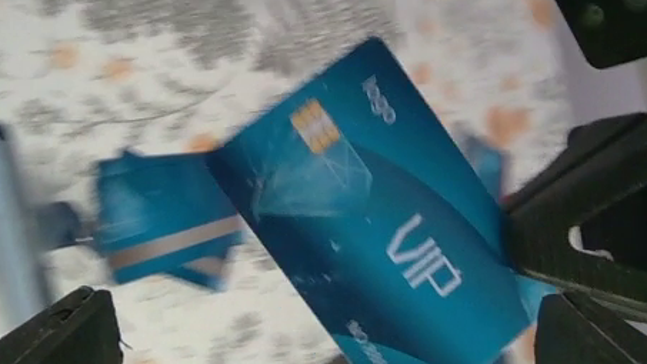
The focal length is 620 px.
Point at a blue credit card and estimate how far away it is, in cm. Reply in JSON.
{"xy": [347, 179], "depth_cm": 14.9}
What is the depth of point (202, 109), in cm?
35.9
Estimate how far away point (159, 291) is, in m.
0.322
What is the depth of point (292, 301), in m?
0.378
